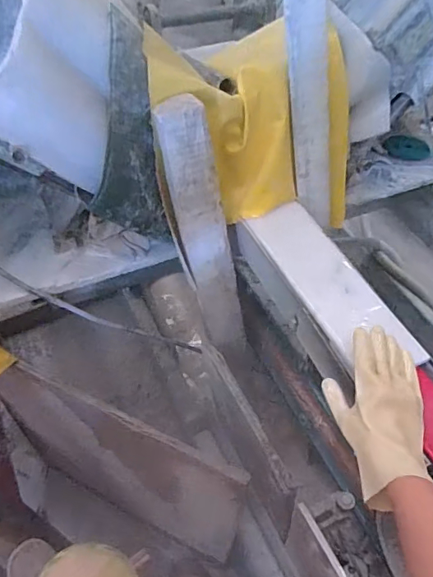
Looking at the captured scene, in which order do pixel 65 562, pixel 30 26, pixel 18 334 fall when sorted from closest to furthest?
pixel 65 562 → pixel 30 26 → pixel 18 334

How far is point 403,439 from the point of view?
464 mm

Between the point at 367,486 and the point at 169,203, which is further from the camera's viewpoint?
the point at 169,203

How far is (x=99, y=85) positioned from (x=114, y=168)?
9.6cm

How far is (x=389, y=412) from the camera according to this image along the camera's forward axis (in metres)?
0.478

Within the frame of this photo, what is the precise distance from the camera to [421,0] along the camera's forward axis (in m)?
0.692

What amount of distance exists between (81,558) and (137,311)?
3.501ft

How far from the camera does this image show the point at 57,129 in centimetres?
58.3

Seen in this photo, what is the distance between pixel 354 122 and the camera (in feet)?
2.567

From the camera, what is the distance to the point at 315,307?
63.7 centimetres

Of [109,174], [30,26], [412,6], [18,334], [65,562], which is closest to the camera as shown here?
[65,562]

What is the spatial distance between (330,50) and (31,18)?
0.403m

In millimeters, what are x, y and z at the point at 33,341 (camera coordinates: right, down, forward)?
(-634, 190, 1598)

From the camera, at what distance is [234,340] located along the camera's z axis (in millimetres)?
862

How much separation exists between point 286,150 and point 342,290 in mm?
249

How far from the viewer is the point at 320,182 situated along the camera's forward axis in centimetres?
79.8

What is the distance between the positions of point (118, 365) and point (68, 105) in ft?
3.211

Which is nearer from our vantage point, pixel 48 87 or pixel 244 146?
pixel 48 87

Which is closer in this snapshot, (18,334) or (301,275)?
(301,275)

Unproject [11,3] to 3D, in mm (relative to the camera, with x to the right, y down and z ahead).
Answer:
(-218, -299, 540)

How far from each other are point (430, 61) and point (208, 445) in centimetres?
90.1

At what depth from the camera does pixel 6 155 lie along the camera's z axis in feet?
1.935

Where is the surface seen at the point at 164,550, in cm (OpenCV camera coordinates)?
(-13.1, 66.1, 108.7)
